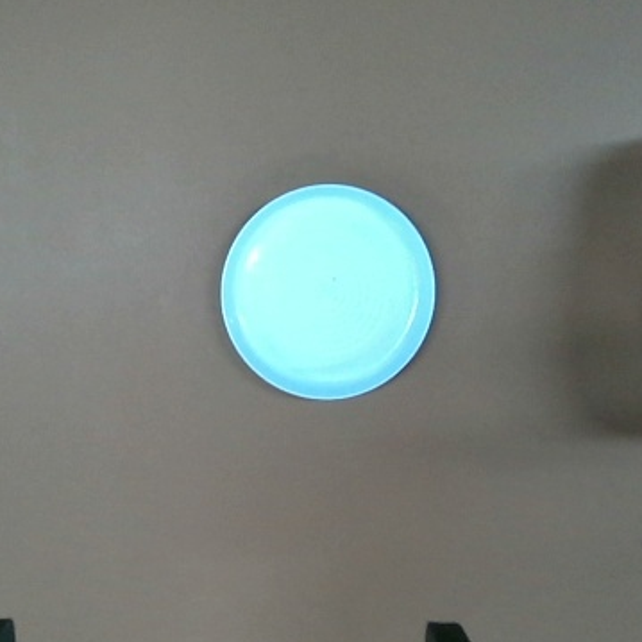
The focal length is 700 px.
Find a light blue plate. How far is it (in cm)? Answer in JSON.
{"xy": [326, 276], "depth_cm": 61.0}
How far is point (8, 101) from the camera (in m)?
0.610
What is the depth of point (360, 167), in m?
0.599
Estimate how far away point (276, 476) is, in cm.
65.4
